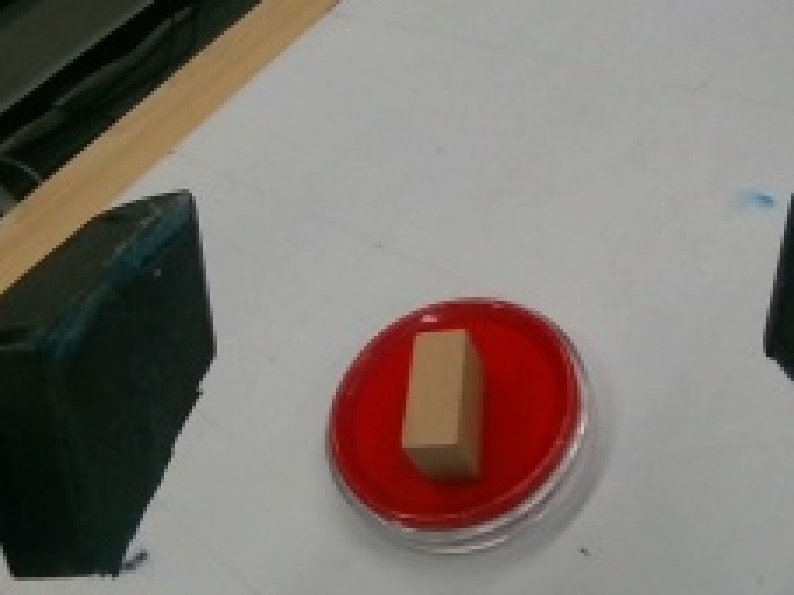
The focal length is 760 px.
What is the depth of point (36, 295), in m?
0.077
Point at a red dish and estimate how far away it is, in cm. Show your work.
Position in the image: (526, 407)
Edges: (330, 414), (582, 414)
Size in the image = 582 − 330 = 252 px
Physical size ≈ 7.6 cm
Distance = focal length × physical size / size in the image = 760 × 7.6 / 252 = 22.9 cm
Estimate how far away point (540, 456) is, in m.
0.204
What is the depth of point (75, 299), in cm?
7.5
